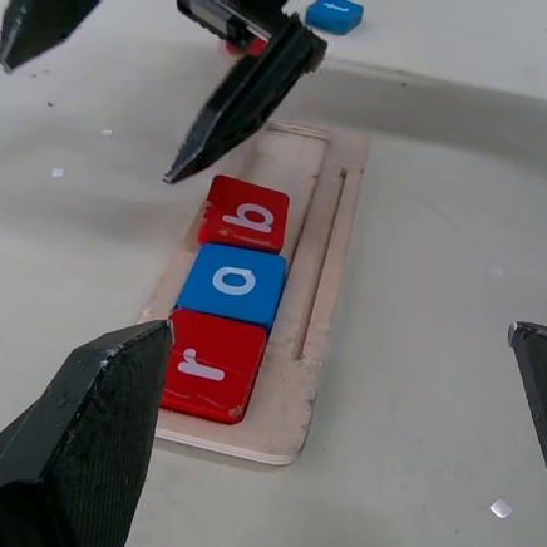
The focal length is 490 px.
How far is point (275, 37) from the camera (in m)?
0.18
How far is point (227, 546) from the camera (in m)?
0.12
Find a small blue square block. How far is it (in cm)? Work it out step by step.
Pixel: (235, 282)
Opposite edges: (191, 271), (280, 295)
Size in pixels = sqrt((280 - 191)^2 + (295 - 271)^2) = 92 px
True size ≈ 3.1 cm
Depth = focal length * true size / size in pixels = 490 * 3.1 / 92 = 16.5 cm
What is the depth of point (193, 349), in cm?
14.8
